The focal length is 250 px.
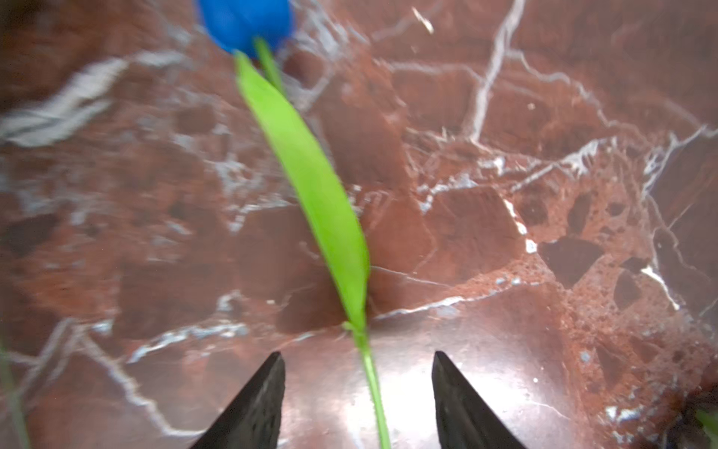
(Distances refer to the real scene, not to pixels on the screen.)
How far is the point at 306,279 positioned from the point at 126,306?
0.275 feet

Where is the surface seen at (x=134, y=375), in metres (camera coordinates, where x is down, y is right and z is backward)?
(0.066, -0.104, -0.117)

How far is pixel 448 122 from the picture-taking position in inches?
4.69

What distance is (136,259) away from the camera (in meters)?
0.116

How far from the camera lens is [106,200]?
115 mm

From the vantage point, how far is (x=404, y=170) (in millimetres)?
119

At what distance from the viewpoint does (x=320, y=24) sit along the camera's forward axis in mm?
116

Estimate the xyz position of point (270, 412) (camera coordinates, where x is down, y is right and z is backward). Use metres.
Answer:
(0.057, -0.028, -0.081)

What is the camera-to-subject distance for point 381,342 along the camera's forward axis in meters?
0.121

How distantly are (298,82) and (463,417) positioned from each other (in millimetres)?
131

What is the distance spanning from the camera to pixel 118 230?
0.378ft

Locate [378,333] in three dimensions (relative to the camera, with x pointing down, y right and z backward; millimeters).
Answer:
(49, 10, -120)

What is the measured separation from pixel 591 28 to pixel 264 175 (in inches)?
6.67

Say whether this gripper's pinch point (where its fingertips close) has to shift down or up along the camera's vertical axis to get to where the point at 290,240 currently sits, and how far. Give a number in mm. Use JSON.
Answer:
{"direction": "up", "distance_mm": 43}

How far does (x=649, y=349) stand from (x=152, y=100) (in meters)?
0.264

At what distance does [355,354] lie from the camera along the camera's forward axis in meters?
0.120

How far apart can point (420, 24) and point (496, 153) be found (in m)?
0.067

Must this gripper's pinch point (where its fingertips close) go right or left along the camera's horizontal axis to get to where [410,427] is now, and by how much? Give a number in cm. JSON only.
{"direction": "right", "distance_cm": 2.7}

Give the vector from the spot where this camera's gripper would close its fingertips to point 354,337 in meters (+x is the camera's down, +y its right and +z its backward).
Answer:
(0.000, -0.001, -0.026)

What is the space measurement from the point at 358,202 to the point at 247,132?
0.059 metres

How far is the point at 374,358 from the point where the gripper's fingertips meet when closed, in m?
0.029

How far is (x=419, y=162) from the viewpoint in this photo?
119 mm
